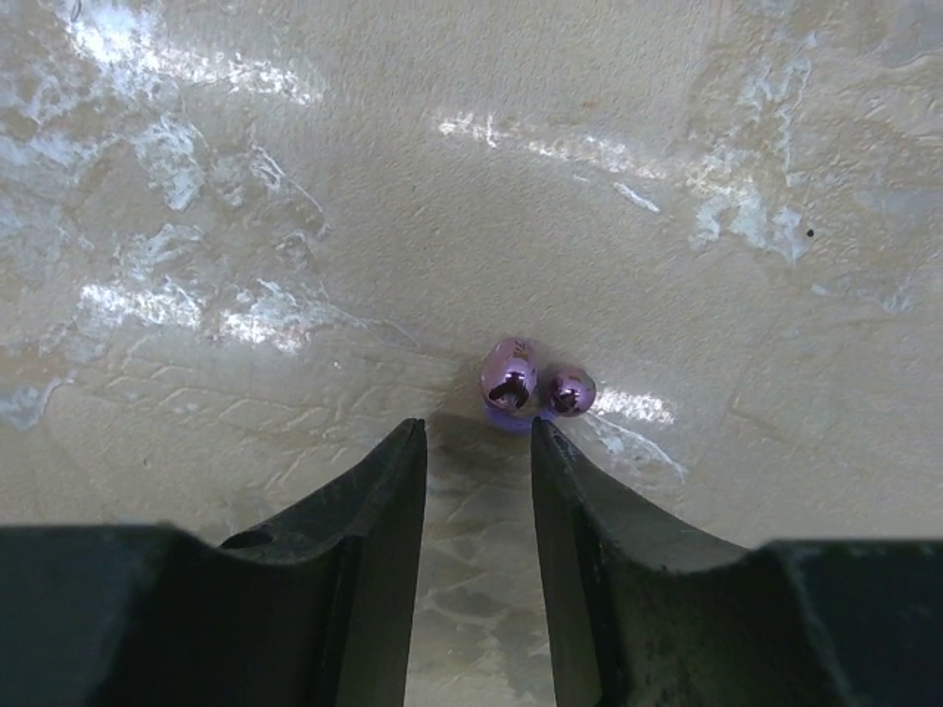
The forward offset of the tiny glossy lilac earbud @ [570, 389] from the gripper's fingertips along the approach axis is 0.008 m.
Lining my fingers up with the tiny glossy lilac earbud @ [570, 389] takes a sideways move of 0.024 m to the right.
